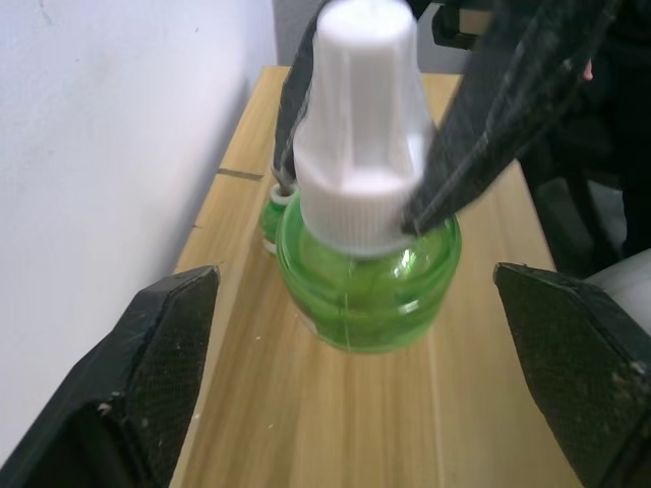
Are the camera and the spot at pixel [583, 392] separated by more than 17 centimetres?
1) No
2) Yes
1
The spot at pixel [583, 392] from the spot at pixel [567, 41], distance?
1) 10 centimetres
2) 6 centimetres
2
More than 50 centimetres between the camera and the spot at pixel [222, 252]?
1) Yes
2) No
2
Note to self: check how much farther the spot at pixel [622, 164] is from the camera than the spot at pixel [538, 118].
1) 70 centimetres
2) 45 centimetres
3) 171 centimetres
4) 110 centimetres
1
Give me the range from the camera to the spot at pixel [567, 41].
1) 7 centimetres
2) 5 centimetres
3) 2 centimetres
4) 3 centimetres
1
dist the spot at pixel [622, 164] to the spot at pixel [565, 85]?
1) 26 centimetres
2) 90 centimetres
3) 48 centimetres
2
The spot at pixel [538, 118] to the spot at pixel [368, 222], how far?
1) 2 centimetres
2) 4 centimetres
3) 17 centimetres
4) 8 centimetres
2
